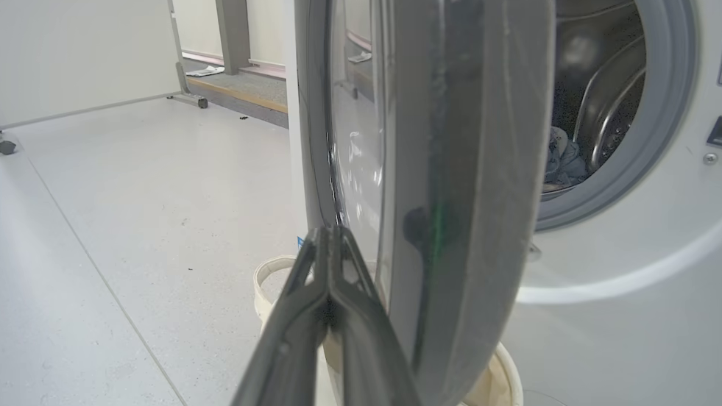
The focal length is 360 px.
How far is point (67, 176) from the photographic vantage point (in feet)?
3.965

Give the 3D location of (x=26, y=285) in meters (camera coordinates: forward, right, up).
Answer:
(0.749, -0.759, -0.191)

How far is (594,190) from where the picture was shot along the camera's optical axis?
35.2 centimetres

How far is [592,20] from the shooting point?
305 millimetres

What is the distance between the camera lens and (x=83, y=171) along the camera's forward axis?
1246mm

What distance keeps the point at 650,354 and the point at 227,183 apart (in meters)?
1.152

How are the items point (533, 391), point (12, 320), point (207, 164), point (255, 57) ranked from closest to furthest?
point (533, 391)
point (12, 320)
point (207, 164)
point (255, 57)

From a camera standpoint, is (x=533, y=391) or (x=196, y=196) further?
(x=196, y=196)

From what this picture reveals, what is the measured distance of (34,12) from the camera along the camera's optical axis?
1390 millimetres

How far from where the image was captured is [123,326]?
0.684m

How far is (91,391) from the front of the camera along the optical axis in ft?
1.854

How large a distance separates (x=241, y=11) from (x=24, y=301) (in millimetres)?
1909

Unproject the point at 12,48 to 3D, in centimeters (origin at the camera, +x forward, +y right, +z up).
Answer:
(137.5, -152.3, 67.6)

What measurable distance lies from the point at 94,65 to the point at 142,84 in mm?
248

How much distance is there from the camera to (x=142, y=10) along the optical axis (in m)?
1.725

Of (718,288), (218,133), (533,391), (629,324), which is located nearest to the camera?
(718,288)

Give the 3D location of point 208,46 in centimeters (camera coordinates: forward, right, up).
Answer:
(228.0, -101.6, 104.1)

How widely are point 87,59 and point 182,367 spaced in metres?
1.746

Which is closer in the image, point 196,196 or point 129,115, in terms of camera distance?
point 196,196

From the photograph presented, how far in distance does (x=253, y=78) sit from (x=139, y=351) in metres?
1.810

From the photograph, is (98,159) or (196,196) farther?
(98,159)

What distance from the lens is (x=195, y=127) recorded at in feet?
5.571

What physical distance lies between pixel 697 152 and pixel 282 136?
1.502 meters
